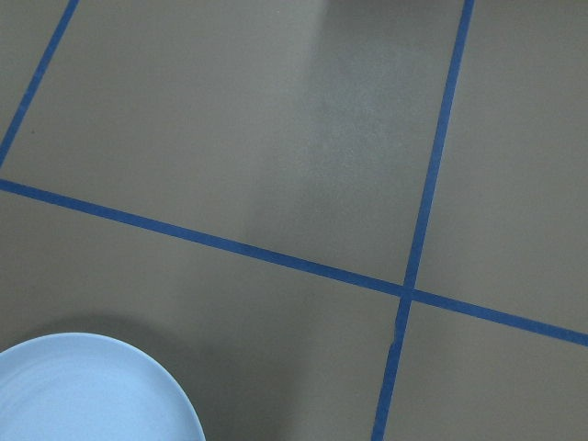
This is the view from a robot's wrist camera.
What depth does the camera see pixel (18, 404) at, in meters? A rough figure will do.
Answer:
Approximately 0.35 m
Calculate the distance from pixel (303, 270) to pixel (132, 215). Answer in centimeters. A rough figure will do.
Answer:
Approximately 17 cm
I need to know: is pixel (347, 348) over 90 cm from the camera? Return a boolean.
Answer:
False
